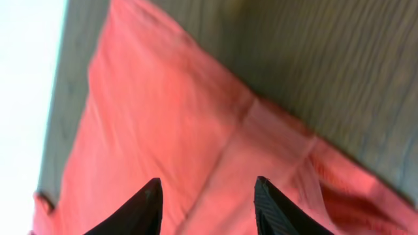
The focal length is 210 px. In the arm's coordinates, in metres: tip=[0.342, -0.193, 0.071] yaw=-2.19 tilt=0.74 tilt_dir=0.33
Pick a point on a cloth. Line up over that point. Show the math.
Cloth: at (169, 131)
Spot straight below the gripper: (271, 161)
Gap right in the image ≈ -0.110 m
Gap up in the image ≈ 0.017 m
Image right, in the arm's axes = (cos(yaw), sin(yaw)) = (cos(-2.19), sin(-2.19)) = (-0.580, -0.814)
Image up, in the arm's axes = (-sin(yaw), cos(yaw)) = (0.814, -0.580)
Move = gap right · image right + gap up · image up = -0.110 · (-0.580, -0.814) + 0.017 · (0.814, -0.580) = (0.078, 0.080) m
Goal = tip + move = (0.342, -0.193) + (0.078, 0.080) = (0.420, -0.113) m
Length of the move = √(0.078² + 0.080²) = 0.112 m
Lined up to begin with (within 0.02 m)? 0.112 ≥ 0.02, so no
